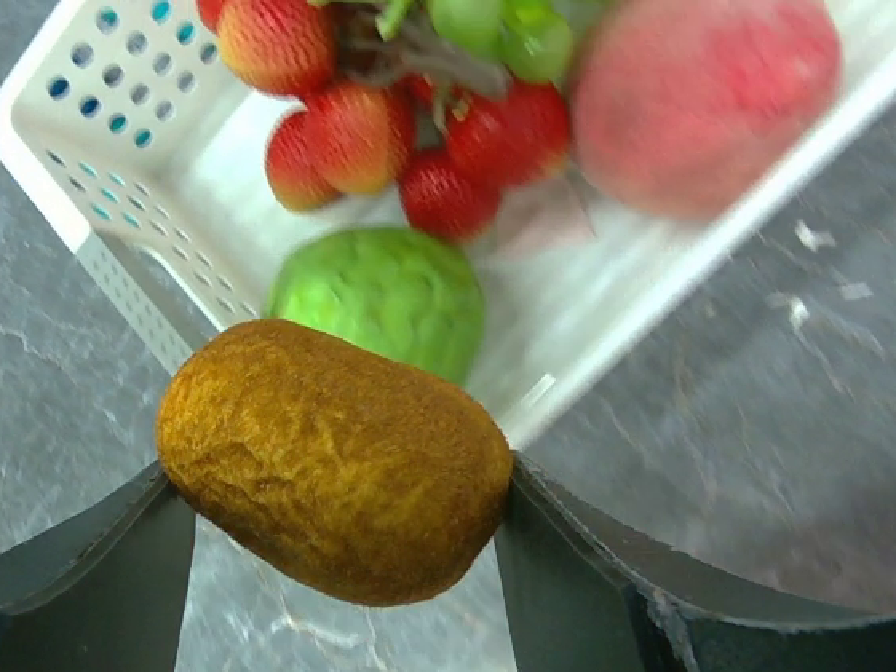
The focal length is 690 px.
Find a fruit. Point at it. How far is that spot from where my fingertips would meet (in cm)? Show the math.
Where the fingertips would meet: pixel (347, 465), depth ≈ 14.9 cm
Fruit: pixel (278, 40), depth ≈ 20.3 cm
Ahead = object depth − fingertip depth = 20.3 − 14.9 = 5.4 cm
Right of the fingertips ≈ -2.1 cm
Down from the fingertips ≈ -11.9 cm
Straight-line distance = √(ahead² + right² + down²) = √(5.4² + (-2.1)² + (-11.9)²) = 13.2 cm
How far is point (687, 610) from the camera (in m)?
0.065
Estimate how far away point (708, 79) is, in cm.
17.3
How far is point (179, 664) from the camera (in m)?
0.306
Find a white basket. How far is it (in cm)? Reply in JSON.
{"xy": [138, 168], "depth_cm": 29.3}
